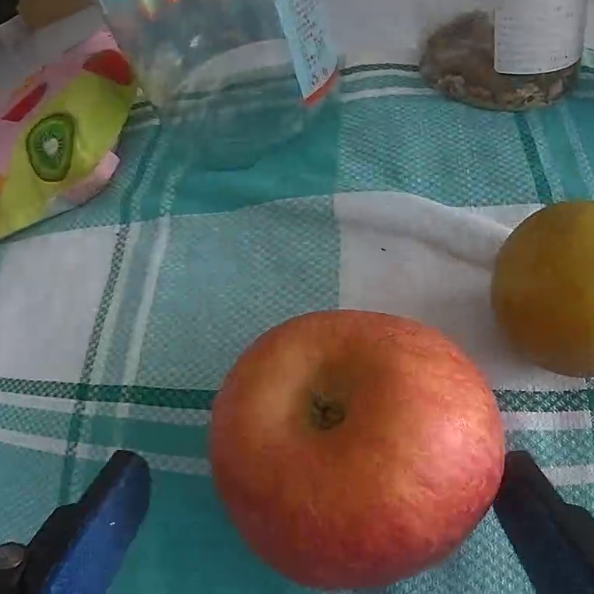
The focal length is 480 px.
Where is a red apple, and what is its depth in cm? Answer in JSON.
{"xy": [356, 448], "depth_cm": 7.7}
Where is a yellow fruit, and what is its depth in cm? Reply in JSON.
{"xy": [573, 307], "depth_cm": 10.1}
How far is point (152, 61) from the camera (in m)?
0.156
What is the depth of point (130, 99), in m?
0.208
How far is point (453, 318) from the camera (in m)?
0.143
